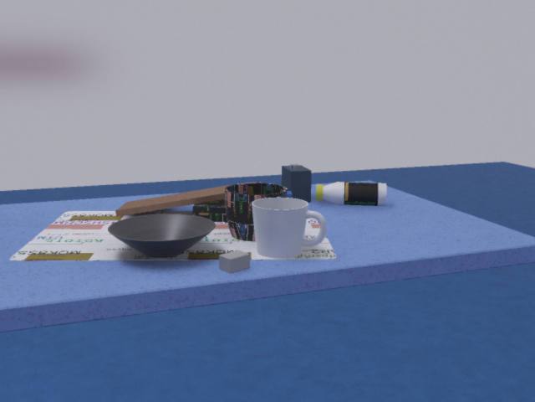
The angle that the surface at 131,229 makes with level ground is 39 degrees.
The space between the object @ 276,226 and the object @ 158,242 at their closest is 5.4 cm.
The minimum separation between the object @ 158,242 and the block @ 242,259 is 4.1 cm.
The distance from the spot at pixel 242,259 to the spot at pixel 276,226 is 7.1 cm.
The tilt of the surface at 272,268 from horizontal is 0 degrees.
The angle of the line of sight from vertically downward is 78 degrees.
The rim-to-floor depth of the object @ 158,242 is 3.4 cm.
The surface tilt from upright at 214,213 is 0 degrees.
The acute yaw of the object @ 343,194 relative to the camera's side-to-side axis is 7 degrees.
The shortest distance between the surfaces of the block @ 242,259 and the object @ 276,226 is 4.4 cm.
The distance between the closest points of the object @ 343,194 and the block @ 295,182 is 1.1 cm.
